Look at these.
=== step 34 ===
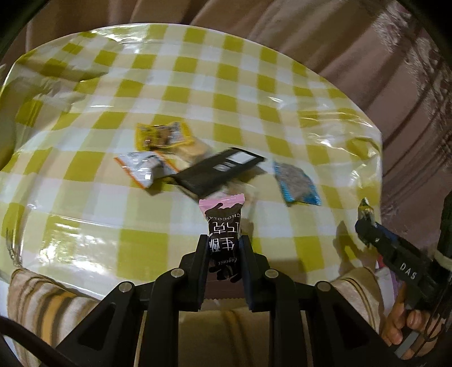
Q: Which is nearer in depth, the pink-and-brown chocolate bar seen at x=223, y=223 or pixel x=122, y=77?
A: The pink-and-brown chocolate bar seen at x=223, y=223.
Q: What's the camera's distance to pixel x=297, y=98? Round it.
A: 40 centimetres.
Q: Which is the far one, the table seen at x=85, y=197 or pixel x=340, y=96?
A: Pixel x=340, y=96.
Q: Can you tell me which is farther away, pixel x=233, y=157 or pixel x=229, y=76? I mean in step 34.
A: Pixel x=229, y=76.
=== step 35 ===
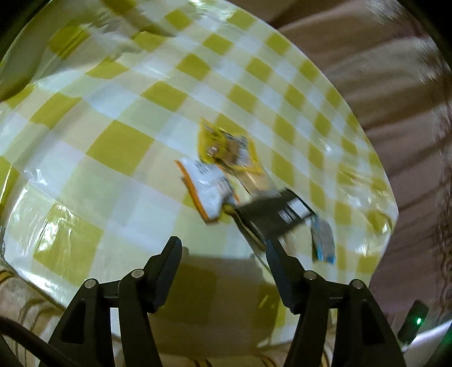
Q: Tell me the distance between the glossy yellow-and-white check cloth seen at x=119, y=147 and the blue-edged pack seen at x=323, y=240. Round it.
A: 31 centimetres.
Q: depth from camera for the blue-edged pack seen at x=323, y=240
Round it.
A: 24 centimetres.
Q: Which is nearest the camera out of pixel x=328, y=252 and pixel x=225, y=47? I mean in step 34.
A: Pixel x=328, y=252.
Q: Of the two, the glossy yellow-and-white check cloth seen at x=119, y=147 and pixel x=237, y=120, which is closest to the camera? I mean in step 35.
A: The glossy yellow-and-white check cloth seen at x=119, y=147.
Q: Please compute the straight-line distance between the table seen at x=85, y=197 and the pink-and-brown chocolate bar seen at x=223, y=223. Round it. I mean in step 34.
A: 18 centimetres.
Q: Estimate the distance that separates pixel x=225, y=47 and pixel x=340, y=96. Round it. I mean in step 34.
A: 36 centimetres.
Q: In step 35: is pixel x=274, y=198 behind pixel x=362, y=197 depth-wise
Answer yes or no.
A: No.
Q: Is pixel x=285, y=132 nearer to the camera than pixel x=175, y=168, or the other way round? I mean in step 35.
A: Pixel x=175, y=168.
